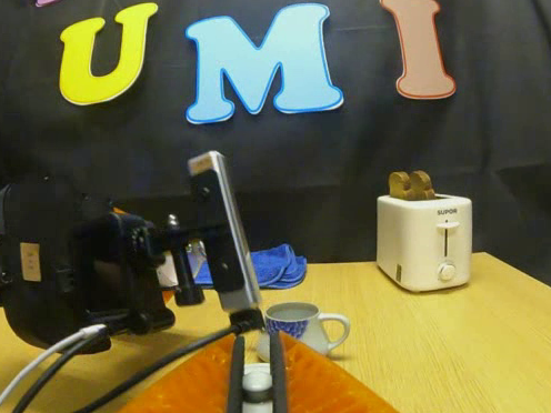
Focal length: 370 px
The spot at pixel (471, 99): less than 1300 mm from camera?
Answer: Yes.
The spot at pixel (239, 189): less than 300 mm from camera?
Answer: No.
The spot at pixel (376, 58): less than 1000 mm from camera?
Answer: Yes.
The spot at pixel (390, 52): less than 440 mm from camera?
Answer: No.
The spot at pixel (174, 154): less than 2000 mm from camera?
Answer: Yes.
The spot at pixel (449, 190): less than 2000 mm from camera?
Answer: Yes.
